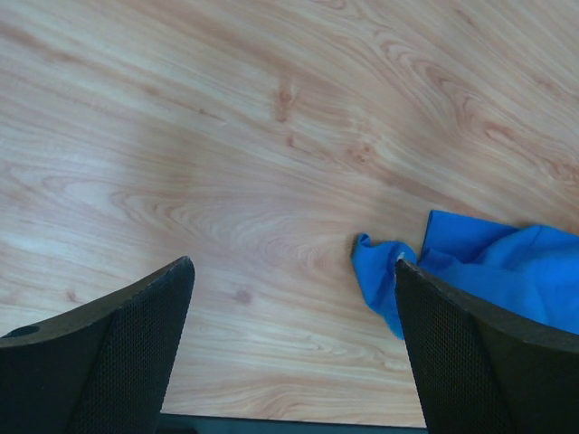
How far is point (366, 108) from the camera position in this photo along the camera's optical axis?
1.070ft

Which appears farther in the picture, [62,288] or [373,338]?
[373,338]

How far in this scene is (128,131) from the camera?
254 mm

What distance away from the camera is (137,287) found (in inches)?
4.23

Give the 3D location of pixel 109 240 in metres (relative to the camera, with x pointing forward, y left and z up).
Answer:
(0.261, 0.139, -0.015)

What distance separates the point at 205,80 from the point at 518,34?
13.73 inches

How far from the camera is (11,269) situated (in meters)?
0.240

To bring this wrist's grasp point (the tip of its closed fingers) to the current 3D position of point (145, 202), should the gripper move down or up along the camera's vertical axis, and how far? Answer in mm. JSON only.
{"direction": "up", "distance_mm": 33}

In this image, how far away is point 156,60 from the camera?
25.3 centimetres

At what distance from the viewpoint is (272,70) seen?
28.7cm

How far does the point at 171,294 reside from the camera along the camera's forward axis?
12.2cm

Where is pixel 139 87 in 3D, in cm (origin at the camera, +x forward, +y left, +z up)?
(25.2, 11.2, 9.5)

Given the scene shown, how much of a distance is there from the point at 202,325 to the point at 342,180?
0.180 metres

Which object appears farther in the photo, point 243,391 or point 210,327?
point 243,391

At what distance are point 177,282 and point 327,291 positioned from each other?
0.766 ft

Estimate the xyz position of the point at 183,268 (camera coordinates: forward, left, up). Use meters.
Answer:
(0.134, 0.043, -0.018)

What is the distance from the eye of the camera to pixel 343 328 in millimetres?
359

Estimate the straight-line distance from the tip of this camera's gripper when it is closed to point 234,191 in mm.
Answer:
157

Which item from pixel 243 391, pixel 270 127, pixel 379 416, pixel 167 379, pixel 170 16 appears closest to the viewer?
pixel 167 379

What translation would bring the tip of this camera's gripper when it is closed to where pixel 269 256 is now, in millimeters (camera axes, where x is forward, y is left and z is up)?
(165, 22, -12)

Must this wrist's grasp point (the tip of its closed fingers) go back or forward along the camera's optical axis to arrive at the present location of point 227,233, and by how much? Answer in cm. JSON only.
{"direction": "forward", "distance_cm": 14.7}

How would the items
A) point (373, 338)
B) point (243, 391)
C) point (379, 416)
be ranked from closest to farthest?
point (243, 391), point (373, 338), point (379, 416)

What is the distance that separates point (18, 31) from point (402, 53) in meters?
0.299

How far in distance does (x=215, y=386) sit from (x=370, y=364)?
167 mm

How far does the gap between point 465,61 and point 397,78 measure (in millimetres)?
88

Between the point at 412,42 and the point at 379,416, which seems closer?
the point at 412,42

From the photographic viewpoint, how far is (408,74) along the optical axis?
1.108 feet
